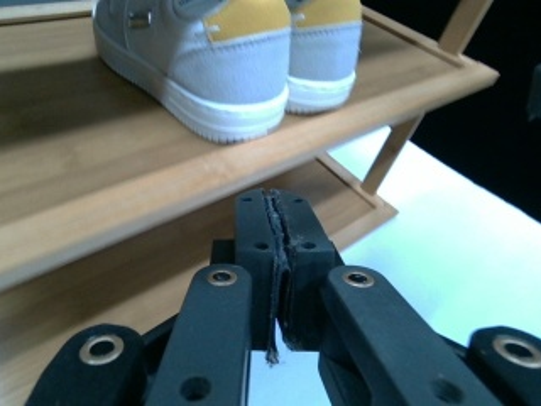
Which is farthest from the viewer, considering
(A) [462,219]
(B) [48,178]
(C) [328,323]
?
(A) [462,219]

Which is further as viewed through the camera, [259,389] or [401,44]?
[401,44]

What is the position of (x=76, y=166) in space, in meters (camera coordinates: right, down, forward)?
(-0.090, -0.017, 0.162)

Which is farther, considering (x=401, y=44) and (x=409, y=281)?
(x=409, y=281)

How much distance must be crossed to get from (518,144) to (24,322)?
3.515ft

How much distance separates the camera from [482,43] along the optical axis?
91.2cm

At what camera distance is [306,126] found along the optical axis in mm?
215

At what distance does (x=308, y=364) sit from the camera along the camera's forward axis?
1.027 feet

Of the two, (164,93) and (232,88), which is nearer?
(232,88)

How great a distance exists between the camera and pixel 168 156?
17.8cm

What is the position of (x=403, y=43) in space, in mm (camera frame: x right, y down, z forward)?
(121, -148, 350)

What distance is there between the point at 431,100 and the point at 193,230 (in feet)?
0.79

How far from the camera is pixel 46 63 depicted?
0.710 ft

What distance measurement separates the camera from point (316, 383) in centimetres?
30.4

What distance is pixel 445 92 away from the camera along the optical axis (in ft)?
0.93

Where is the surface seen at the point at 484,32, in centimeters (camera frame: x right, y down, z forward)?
(49.6, -39.8, 90.0)

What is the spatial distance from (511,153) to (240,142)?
989 millimetres

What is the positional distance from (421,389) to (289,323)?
0.120 ft

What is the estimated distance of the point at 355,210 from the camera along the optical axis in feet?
1.47

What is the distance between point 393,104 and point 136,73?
168 mm

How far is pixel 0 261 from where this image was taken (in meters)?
0.12

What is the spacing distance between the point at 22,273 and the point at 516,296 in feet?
1.52

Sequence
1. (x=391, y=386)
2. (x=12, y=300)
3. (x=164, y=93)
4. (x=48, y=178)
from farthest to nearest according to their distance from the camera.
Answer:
(x=12, y=300)
(x=164, y=93)
(x=48, y=178)
(x=391, y=386)
